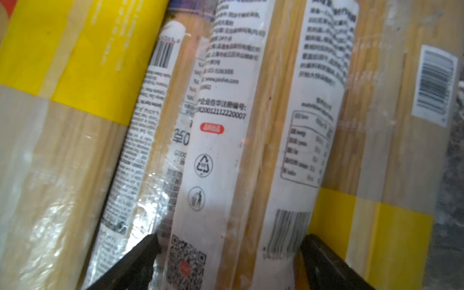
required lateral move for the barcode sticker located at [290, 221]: right
